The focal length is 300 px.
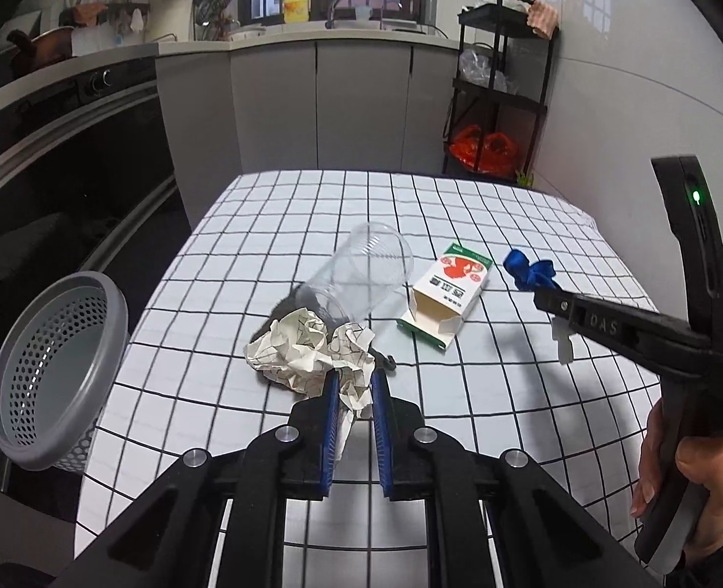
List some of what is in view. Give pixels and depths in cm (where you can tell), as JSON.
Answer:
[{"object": "crumpled white paper ball", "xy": [301, 349]}, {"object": "orange bag", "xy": [485, 150], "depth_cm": 78.1}, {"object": "open white carton", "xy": [446, 300], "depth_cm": 25.2}, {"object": "grey perforated trash basket", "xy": [54, 371]}]

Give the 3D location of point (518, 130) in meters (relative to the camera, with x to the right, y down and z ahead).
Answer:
(0.546, -0.568, 0.814)

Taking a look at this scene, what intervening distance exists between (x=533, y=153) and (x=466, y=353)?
0.85 metres

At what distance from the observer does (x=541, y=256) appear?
36.2 centimetres

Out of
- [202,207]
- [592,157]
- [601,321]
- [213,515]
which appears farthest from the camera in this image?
[202,207]

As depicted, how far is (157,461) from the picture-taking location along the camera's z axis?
158 millimetres

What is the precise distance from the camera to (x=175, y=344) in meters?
0.24

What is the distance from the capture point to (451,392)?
21.7cm

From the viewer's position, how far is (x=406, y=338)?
25.5cm

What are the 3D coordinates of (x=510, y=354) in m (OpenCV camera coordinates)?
(0.137, 0.055, 0.244)

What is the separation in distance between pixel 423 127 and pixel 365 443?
3.917ft

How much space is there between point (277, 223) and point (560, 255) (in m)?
0.41

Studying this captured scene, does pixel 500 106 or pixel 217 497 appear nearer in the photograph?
pixel 217 497

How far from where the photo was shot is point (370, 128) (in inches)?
42.37

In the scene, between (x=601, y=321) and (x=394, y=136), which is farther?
(x=394, y=136)

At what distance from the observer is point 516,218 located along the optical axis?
0.43 metres

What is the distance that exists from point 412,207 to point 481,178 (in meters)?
0.57

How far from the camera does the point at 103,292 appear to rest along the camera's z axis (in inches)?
10.68
